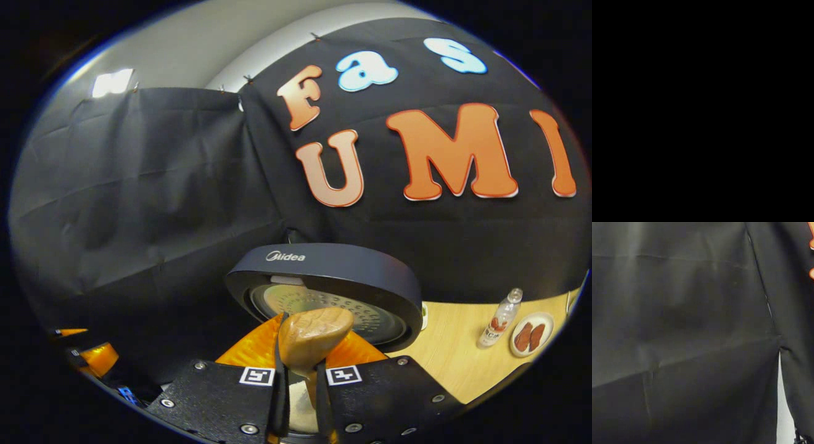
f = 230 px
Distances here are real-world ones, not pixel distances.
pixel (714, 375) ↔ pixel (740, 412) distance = 27.8 cm
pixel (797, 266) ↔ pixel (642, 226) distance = 71.2 cm
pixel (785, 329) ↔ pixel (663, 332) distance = 65.7 cm
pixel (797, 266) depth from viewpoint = 97.8 cm
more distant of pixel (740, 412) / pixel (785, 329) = Pixel (785, 329)
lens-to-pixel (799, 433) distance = 104.5 cm
